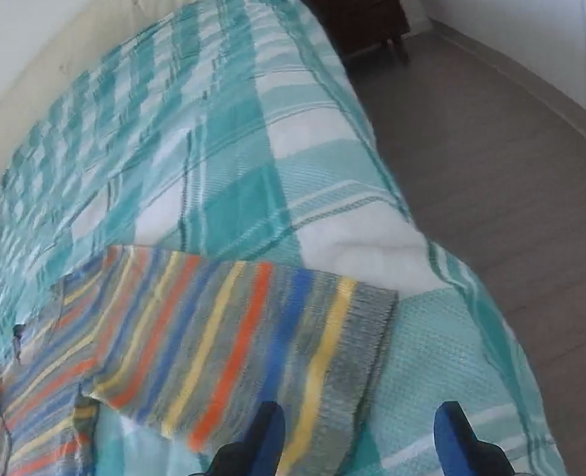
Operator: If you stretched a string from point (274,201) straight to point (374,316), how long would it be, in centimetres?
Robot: roughly 12.5 centimetres
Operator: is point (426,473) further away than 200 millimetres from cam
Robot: no
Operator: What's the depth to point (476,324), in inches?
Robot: roughly 6.6 inches
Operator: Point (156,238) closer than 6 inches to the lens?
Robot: no
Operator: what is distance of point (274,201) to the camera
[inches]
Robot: roughly 10.7 inches
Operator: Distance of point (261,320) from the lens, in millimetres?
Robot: roughly 211 millimetres
